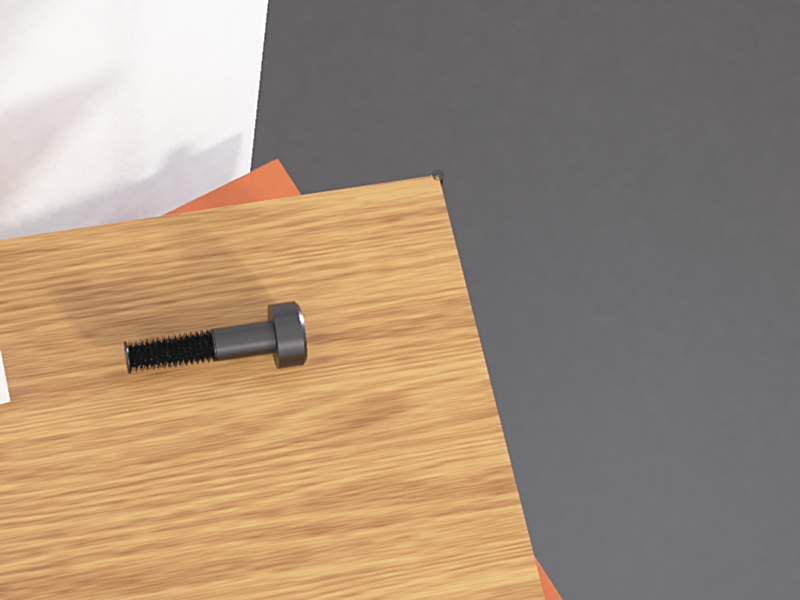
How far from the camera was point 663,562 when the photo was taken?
2.46 meters

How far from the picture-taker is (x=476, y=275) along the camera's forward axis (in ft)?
8.49

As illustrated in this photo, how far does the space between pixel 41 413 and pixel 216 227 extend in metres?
0.16

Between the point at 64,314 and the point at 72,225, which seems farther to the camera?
the point at 72,225

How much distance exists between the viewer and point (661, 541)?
2.47m

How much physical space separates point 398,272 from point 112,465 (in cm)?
20.8

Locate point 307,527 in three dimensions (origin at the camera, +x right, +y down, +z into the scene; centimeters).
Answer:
(-5.3, 12.9, 110.6)

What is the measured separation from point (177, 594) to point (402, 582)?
4.98 inches

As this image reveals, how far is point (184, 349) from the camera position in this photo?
1113 mm

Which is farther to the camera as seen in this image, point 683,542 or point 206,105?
point 683,542

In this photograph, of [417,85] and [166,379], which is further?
[417,85]

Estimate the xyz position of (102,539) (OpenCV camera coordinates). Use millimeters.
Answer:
(-167, 134, 1090)

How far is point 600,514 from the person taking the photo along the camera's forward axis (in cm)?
247.7

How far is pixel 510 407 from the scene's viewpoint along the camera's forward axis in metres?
2.52

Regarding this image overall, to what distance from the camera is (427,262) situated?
1180 millimetres

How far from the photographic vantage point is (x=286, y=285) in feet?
3.82

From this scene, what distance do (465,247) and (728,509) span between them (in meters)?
0.49

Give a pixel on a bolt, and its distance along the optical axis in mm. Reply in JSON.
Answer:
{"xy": [229, 343], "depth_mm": 1115}
